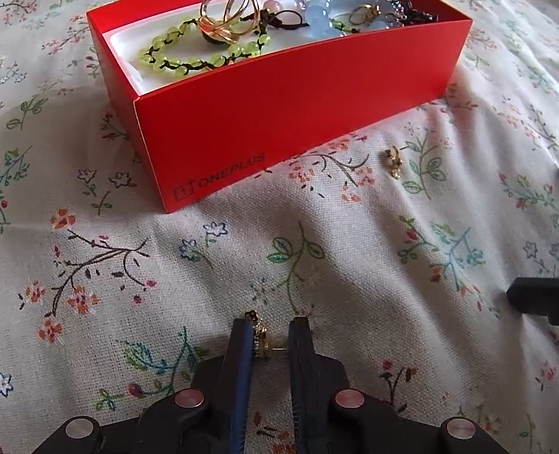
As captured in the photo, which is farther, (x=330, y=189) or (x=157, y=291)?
(x=330, y=189)

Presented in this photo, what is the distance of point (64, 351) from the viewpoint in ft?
0.342

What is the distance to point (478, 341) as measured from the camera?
116 mm

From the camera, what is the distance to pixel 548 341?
0.380 ft

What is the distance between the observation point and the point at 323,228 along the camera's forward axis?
14.2cm

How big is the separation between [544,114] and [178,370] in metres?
0.278

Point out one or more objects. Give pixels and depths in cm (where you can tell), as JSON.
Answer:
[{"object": "pale blue bead bracelet", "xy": [334, 10]}, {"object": "red box", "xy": [284, 119], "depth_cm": 13.7}, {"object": "small gold earring", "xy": [262, 334], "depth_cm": 11.9}, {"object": "green bead bracelet", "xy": [188, 56]}]

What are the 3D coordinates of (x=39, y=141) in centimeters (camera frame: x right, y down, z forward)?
(-12.6, -4.6, 15.2)

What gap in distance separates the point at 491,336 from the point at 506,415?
0.033 m

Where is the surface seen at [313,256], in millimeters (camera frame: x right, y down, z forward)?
(13, 11, 136)

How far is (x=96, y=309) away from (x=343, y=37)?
136 millimetres

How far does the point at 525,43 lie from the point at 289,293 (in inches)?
13.66

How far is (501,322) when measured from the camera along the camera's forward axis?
121 mm

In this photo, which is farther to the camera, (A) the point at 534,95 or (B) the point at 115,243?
(A) the point at 534,95

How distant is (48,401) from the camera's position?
0.094 m

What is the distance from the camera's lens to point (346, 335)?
0.395ft

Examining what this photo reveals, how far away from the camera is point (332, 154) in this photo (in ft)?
0.526

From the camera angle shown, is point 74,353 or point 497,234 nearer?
point 74,353
